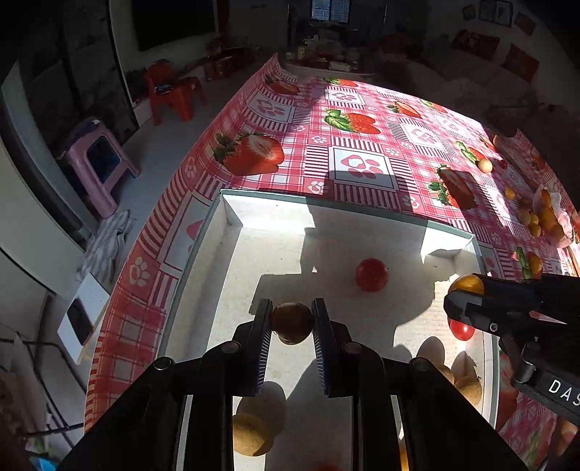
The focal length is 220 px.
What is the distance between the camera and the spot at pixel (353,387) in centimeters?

6.4 centimeters.

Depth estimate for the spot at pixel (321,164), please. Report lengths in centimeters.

22.6 centimeters.

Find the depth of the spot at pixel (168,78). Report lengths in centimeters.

122.3 centimeters.

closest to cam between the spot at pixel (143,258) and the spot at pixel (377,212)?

The spot at pixel (143,258).

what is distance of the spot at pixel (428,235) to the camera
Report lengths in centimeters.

14.9 centimeters.

